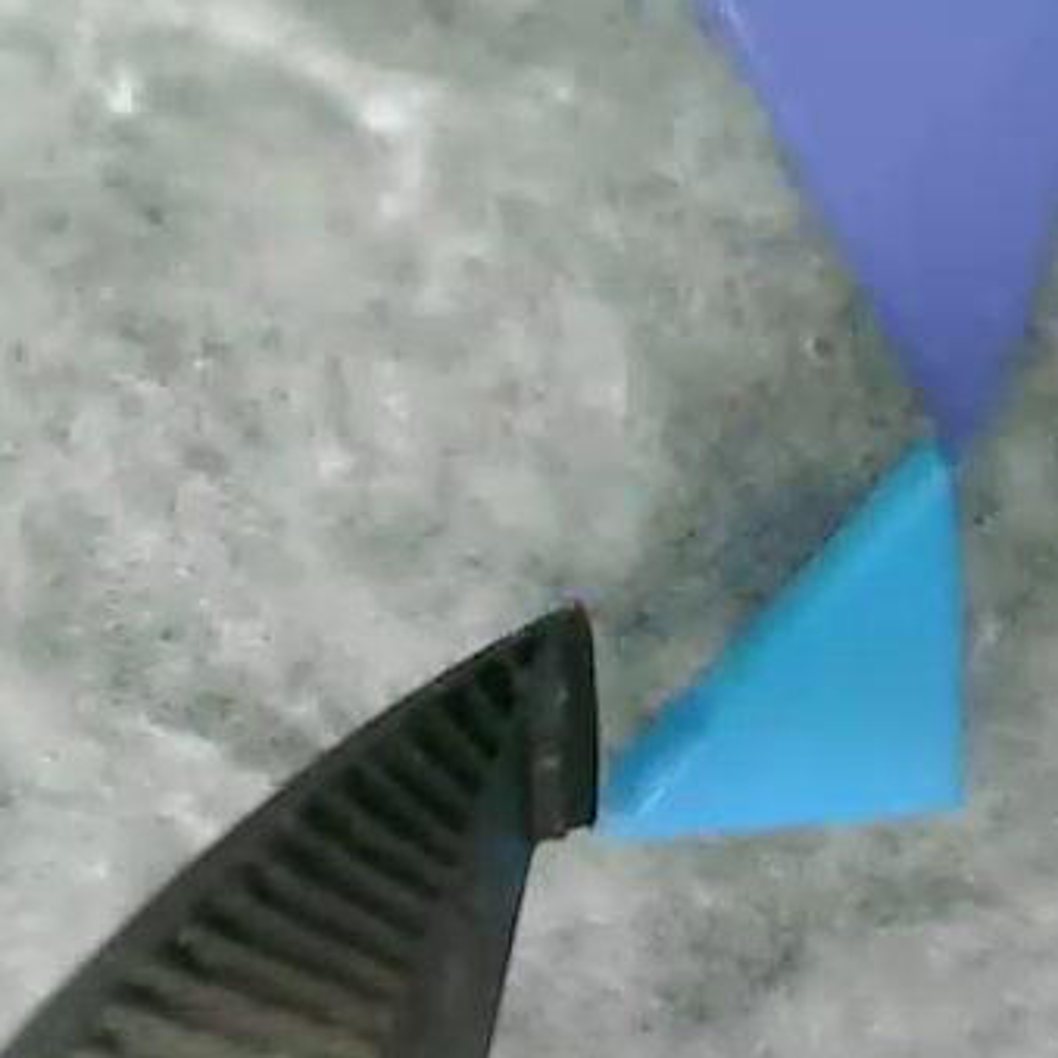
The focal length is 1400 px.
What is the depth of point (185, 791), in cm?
13.3
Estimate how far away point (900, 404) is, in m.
0.119
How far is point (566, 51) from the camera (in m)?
0.109
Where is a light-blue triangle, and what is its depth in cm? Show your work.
Pixel: (847, 703)
Edge pixels: (757, 625), (946, 806)
Size in the image = sqrt((946 - 757)^2 + (806 - 625)^2) = 262 px
True size ≈ 2.4 cm
Depth = focal length * true size / size in the image = 1400 * 2.4 / 262 = 12.8 cm
